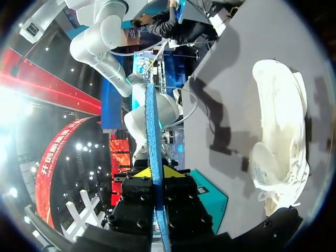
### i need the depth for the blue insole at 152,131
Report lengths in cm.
Approximately 8.1 cm.

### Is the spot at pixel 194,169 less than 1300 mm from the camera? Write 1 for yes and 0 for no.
1

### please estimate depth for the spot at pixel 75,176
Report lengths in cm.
The spot at pixel 75,176 sits about 351.5 cm away.

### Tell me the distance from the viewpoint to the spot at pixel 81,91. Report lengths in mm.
It's roughly 3750 mm from the lens.

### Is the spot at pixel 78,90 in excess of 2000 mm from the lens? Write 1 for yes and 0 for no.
1

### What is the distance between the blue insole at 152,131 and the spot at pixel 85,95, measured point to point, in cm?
My estimate is 553.1 cm.

